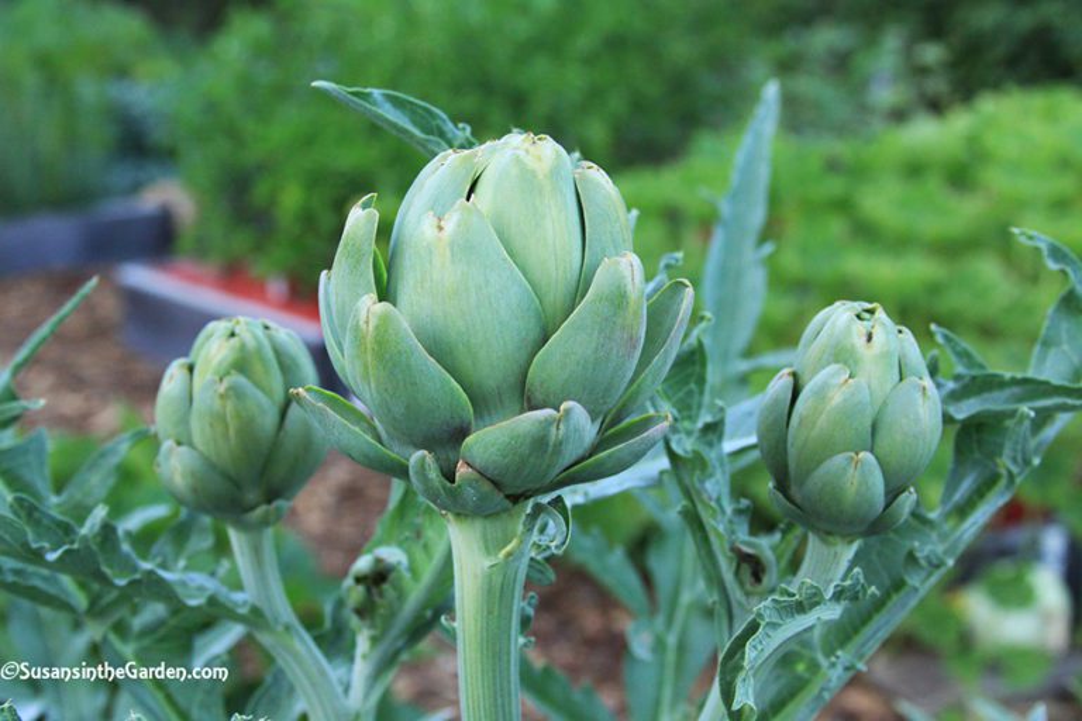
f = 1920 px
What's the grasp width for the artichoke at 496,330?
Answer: 10.2 centimetres
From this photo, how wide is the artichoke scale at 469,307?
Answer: 3.4 centimetres
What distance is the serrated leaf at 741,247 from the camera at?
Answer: 80.3 centimetres
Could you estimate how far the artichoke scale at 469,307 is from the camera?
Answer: 52.0 centimetres
